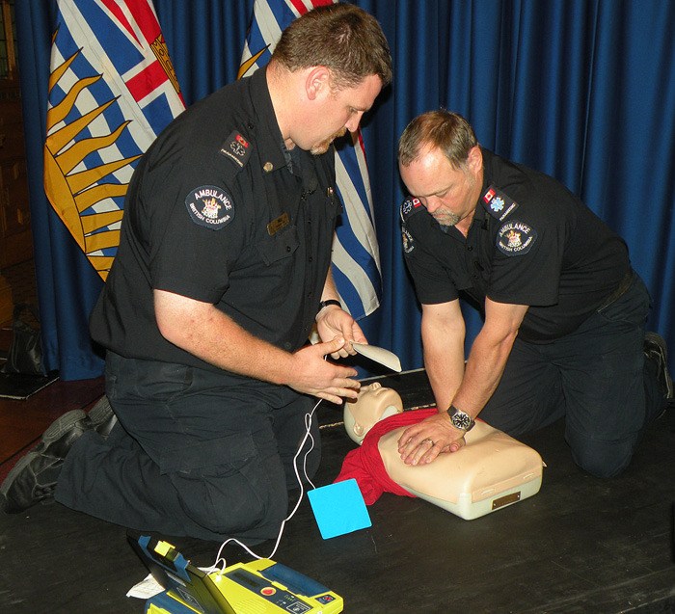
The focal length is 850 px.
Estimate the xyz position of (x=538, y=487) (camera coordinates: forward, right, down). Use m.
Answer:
(2.16, 0.51, 0.46)

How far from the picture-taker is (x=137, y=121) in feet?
9.55

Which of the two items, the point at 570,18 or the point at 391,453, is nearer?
the point at 391,453

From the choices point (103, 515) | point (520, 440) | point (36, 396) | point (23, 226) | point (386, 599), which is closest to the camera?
point (386, 599)

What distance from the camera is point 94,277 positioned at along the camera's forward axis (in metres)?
3.23

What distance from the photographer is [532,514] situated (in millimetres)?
2068

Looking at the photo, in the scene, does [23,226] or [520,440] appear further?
[23,226]

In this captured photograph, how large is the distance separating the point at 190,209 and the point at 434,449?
0.87 metres

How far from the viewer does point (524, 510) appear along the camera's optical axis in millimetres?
2090

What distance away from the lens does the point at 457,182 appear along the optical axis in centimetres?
200

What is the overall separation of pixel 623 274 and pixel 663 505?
24.9 inches

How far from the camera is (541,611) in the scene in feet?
5.57

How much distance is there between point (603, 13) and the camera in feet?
8.74

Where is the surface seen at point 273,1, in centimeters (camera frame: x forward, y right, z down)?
(276, -21, -99)

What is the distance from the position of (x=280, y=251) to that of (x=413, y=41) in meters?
1.30

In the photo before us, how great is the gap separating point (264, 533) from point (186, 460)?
0.82 feet

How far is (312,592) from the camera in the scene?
1.73 meters

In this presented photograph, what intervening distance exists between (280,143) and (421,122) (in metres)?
0.35

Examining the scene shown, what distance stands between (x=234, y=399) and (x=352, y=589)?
520mm

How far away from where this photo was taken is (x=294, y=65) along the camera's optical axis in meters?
1.77

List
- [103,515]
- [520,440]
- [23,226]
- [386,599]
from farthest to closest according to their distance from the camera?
1. [23,226]
2. [520,440]
3. [103,515]
4. [386,599]

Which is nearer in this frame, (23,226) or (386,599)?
(386,599)

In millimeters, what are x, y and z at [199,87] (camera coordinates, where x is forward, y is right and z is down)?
(3020, -490, -779)
